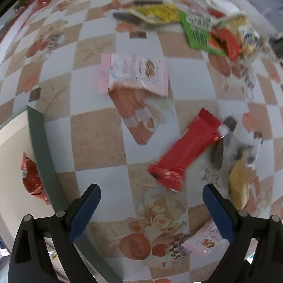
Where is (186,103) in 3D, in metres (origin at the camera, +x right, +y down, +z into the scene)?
(0.054, -0.047, 0.153)

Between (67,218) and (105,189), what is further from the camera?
(105,189)

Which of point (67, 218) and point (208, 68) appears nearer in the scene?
point (67, 218)

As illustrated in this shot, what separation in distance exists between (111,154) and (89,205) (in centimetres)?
6.6

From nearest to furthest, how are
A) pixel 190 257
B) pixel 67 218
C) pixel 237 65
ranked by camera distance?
pixel 67 218 < pixel 190 257 < pixel 237 65

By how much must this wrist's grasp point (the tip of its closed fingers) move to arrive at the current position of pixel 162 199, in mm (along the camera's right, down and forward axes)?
(14, 25, 15)

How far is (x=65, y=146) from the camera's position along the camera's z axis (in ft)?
0.470

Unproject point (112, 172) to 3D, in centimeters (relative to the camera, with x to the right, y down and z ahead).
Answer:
(-3.2, 3.4, 14.3)

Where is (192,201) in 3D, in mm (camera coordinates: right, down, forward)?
(62, 73, 144)

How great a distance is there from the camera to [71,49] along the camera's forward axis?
15.3 cm

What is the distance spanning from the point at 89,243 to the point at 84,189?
7.9 centimetres

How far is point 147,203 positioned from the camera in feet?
0.466

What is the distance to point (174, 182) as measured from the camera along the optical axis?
13.6cm

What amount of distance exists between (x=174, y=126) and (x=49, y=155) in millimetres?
156

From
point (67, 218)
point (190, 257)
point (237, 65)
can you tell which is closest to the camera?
point (67, 218)

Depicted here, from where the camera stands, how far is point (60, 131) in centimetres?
14.4

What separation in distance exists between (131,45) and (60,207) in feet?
0.736

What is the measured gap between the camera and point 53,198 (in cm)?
11.1

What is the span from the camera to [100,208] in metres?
0.139

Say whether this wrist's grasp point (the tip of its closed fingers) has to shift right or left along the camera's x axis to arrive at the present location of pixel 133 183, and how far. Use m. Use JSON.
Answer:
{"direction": "left", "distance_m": 0.019}

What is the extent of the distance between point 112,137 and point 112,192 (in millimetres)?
63

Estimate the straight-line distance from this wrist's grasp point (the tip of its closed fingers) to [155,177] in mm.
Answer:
16

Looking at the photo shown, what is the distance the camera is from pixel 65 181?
0.140 m

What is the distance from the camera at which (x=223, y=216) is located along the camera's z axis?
0.206 ft

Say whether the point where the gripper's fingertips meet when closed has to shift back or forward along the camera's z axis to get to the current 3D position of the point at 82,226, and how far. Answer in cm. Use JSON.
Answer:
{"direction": "back", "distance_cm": 5.7}

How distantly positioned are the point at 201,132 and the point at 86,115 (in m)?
0.131
